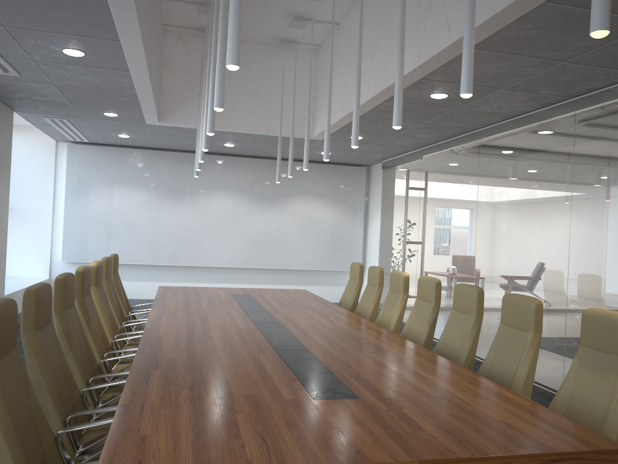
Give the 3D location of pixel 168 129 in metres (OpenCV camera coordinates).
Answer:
(-2.45, -1.79, 9.34)

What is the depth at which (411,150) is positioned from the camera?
33.7ft

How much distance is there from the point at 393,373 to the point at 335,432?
3.95ft

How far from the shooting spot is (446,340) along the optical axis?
506 centimetres

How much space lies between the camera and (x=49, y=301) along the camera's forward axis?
3.43 m

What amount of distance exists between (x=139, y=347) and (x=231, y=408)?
5.04 ft

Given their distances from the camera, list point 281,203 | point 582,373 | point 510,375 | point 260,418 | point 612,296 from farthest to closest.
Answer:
point 281,203 → point 612,296 → point 510,375 → point 582,373 → point 260,418

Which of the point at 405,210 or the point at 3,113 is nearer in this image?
the point at 3,113

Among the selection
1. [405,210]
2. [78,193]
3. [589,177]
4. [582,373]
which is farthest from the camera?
[78,193]

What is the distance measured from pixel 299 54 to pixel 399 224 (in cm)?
392

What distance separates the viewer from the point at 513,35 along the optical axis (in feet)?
14.4

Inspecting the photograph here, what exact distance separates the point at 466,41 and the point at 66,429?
3.09 m

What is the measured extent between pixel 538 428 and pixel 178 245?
9935 mm

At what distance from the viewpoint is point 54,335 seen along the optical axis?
351cm

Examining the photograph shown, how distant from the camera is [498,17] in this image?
13.2 feet

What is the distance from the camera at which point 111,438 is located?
2267 millimetres

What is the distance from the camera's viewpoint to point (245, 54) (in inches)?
357

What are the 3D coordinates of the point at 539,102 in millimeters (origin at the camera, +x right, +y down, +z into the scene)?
(2756, -1546, 6390)

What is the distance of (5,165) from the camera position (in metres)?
8.14

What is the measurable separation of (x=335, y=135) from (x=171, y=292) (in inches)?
150

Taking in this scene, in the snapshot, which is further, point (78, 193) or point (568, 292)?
point (78, 193)

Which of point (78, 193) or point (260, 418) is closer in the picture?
point (260, 418)

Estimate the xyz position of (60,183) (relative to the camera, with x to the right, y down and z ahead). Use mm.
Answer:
(-5274, -1017, 11339)
